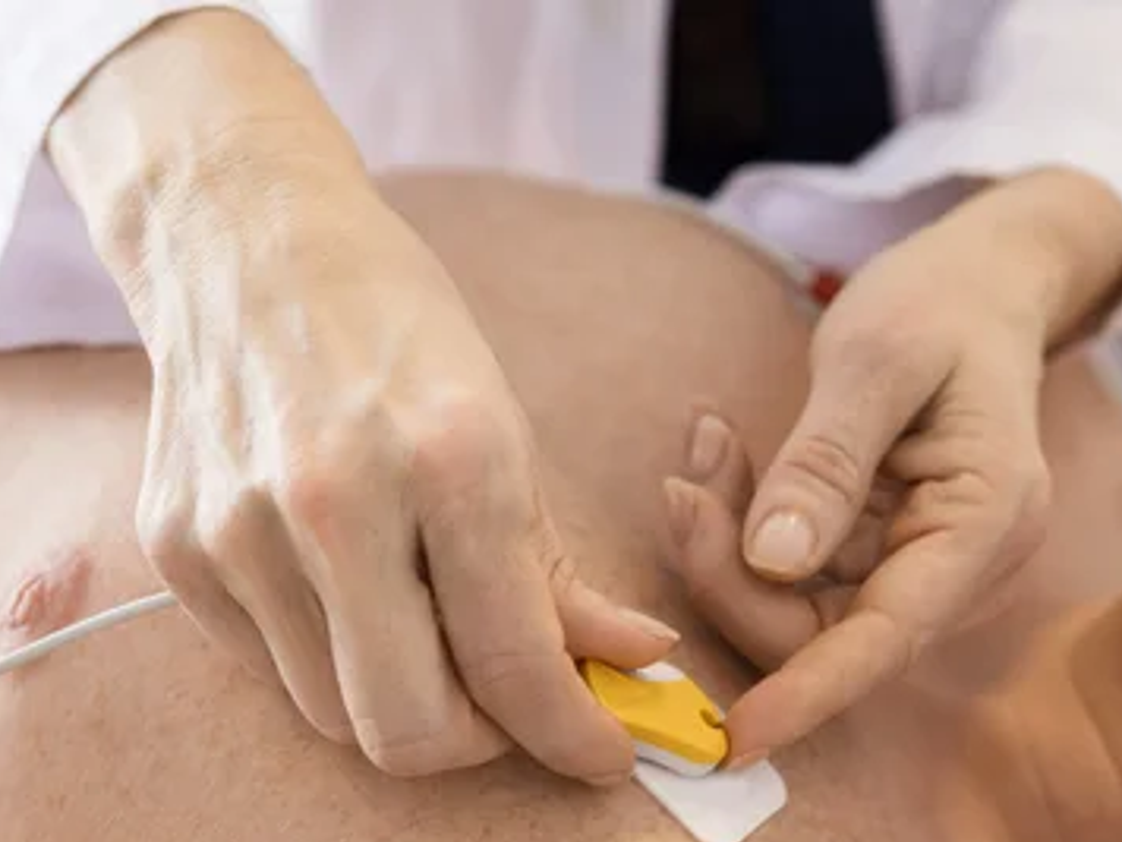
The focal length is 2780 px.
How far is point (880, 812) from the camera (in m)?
0.66
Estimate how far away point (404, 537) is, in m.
0.56
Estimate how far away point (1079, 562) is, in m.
0.79
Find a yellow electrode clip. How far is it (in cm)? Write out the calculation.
Pixel: (663, 717)
Endpoints: (581, 663), (723, 758)
Apparent size = √((723 − 581)² + (758 − 663)²) = 171 px
Physical size ≈ 3.7 cm
Depth = focal length × physical size / apparent size = 2780 × 3.7 / 171 = 60.2 cm
